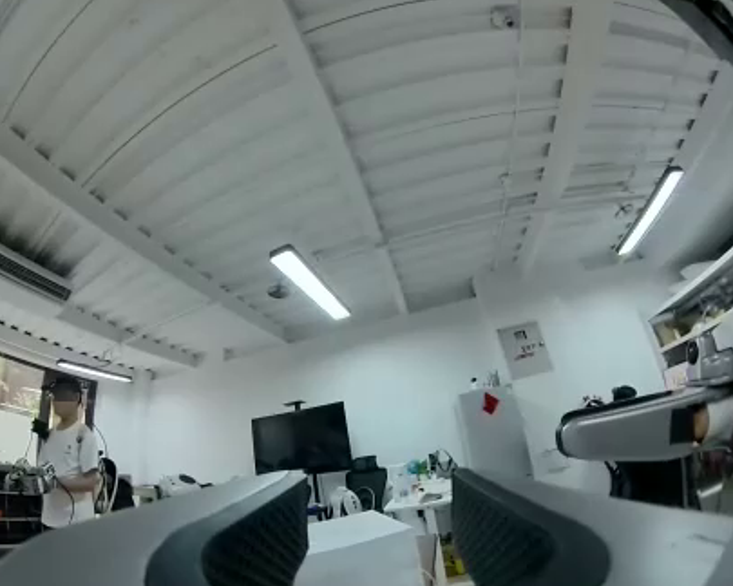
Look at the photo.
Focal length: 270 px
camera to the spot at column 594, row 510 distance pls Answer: approximately 3.8 cm
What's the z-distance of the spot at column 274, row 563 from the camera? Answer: approximately 5.3 cm
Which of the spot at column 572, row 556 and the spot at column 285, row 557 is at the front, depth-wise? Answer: the spot at column 572, row 556
